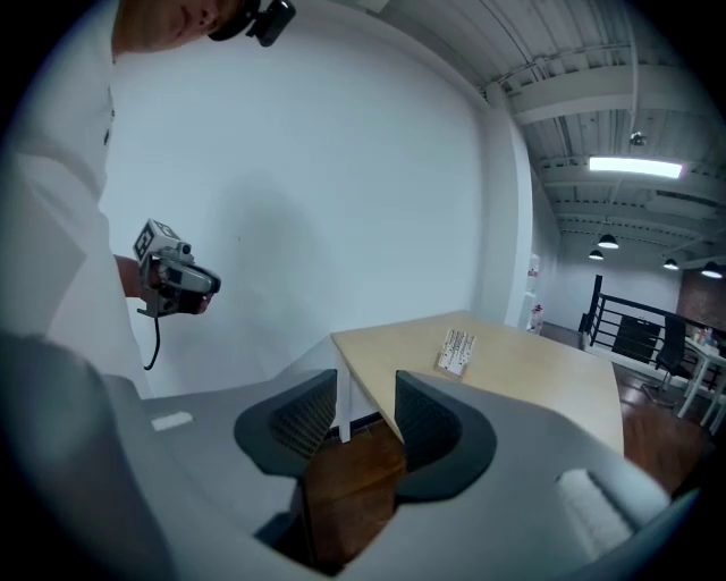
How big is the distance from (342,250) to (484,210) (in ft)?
4.00

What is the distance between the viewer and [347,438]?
851 mm

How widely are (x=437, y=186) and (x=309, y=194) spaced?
2.389ft

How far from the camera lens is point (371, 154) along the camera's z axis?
67.4cm

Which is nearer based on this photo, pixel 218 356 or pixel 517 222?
pixel 218 356

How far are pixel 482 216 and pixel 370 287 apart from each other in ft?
3.62

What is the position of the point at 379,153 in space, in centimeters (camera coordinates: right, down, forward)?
(7.0, -63.7, 68.7)

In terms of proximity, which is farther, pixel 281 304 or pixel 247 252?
pixel 281 304

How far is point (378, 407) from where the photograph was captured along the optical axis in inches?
14.47

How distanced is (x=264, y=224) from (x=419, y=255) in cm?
73.7

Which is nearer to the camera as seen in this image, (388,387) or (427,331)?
(388,387)

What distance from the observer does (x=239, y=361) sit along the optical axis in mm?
578

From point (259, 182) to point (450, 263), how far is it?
3.566 feet

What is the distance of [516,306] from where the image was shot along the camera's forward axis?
118.8 cm

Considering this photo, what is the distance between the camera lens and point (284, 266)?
24.00 inches

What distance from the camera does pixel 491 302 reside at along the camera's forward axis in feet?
3.88

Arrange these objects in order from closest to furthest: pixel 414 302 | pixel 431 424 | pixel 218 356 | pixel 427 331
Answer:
pixel 431 424
pixel 218 356
pixel 427 331
pixel 414 302

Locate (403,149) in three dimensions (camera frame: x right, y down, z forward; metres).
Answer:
(0.201, -0.723, 0.736)

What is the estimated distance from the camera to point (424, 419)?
0.07 m

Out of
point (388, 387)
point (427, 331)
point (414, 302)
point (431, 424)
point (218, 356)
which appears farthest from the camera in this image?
point (414, 302)

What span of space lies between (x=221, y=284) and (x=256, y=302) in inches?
5.83

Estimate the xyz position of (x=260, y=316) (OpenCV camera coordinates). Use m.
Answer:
(-0.401, 0.107, 0.596)

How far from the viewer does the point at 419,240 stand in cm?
86.8
